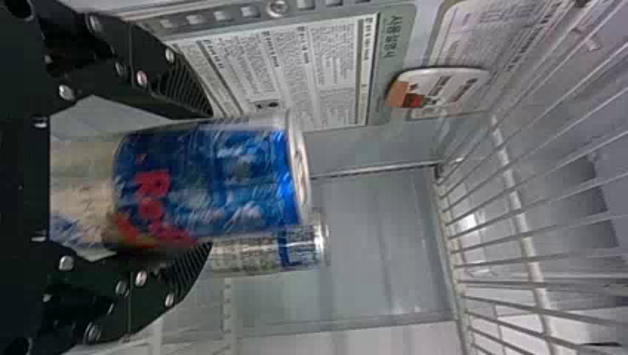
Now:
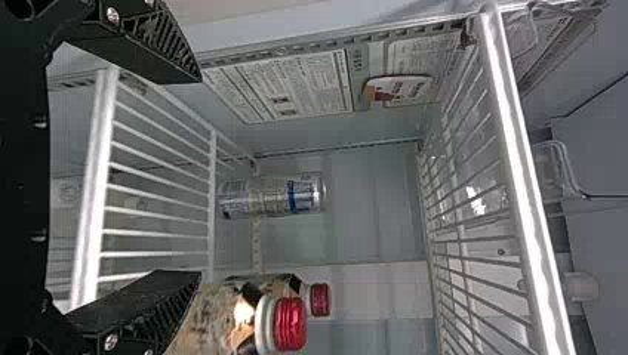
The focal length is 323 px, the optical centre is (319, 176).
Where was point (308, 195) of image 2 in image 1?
[308, 244]
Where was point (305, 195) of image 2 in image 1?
[304, 244]
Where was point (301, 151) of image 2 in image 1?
hidden
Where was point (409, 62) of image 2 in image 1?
[465, 46]
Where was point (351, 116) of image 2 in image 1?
[361, 131]
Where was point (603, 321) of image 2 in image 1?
out of view
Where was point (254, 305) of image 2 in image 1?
out of view
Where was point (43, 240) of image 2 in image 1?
on the gripper
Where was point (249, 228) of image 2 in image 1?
[219, 283]
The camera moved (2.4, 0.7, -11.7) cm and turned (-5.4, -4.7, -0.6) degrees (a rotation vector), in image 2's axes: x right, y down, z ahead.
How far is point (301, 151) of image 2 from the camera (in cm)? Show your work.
Same point in image 1: hidden, so can't triangulate
Depth ~ 54.6 cm
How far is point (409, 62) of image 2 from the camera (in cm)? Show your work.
Same point in image 1: (465, 46)
Lens distortion: small
Corrected for the turn = (465, 46) rotated by (5.4, 4.7, 0.6) degrees = (508, 4)
Parallax in x = 508 - 409 = 99 px
Pixels from centre = 508 - 319 = 189 px
Depth = (focal length * move right - pixels from centre * move ahead) / parallax = (323 * 2.4 - 189 * (-11.7)) / 99 = (775.2 - (-2211.3)) / 99 = 2986.5 / 99 = 30.2 cm
